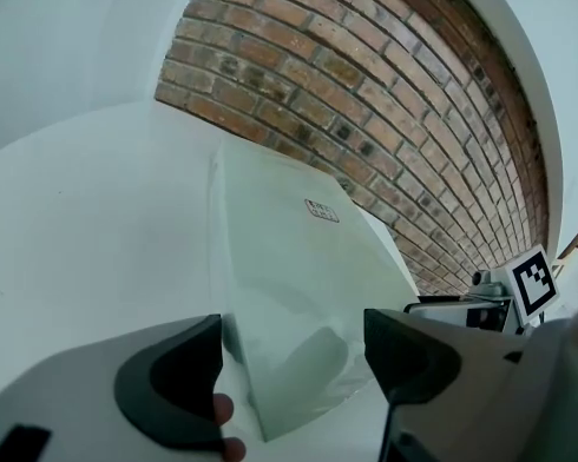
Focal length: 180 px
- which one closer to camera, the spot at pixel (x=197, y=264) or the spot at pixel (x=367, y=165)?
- Comparing how far the spot at pixel (x=197, y=264) and the spot at pixel (x=367, y=165) are from the camera, the nearer is the spot at pixel (x=197, y=264).
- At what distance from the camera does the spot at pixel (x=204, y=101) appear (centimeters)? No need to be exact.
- From where the picture was taken, the spot at pixel (x=204, y=101) is about 36 centimetres away.
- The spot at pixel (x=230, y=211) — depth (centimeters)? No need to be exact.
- Relative to the camera, the spot at pixel (x=230, y=211) sits at a depth of 11 centimetres.
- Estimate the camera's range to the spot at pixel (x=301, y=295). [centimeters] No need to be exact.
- From where the picture was taken, the spot at pixel (x=301, y=295) is about 10 centimetres away.
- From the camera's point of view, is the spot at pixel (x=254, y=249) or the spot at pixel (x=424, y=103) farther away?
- Ranking the spot at pixel (x=424, y=103) and the spot at pixel (x=254, y=249) by depth, the farther comes out as the spot at pixel (x=424, y=103).
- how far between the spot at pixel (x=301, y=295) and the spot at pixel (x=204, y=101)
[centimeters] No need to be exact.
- In the real scene, the spot at pixel (x=301, y=295) and the spot at pixel (x=204, y=101) are separated by 49 centimetres, point to point.
